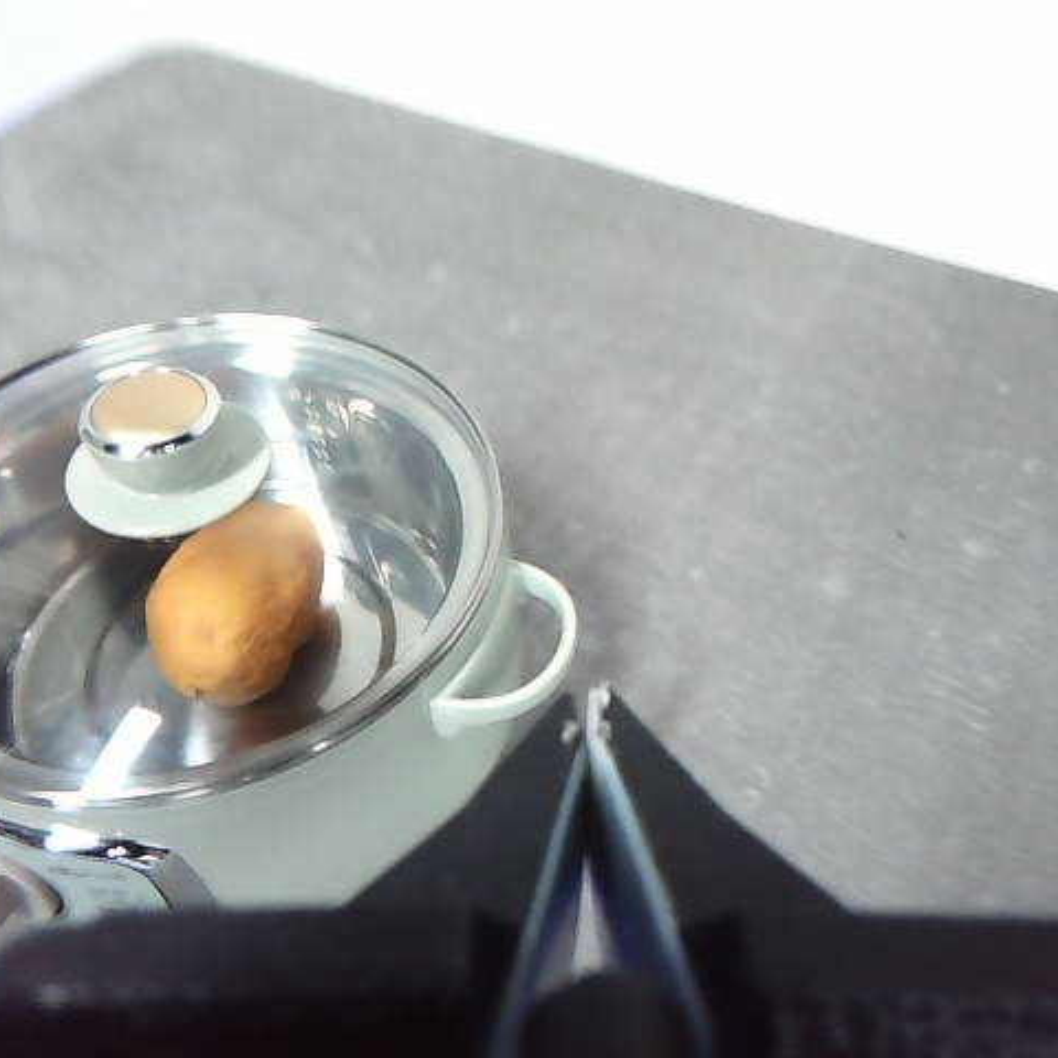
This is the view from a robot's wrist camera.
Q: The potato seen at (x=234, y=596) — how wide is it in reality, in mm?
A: 64 mm
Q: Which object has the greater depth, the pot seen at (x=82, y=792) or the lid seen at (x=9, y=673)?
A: the lid
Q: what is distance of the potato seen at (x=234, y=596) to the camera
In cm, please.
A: 39.8 cm
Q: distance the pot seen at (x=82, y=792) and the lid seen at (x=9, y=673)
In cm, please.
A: 12.6 cm
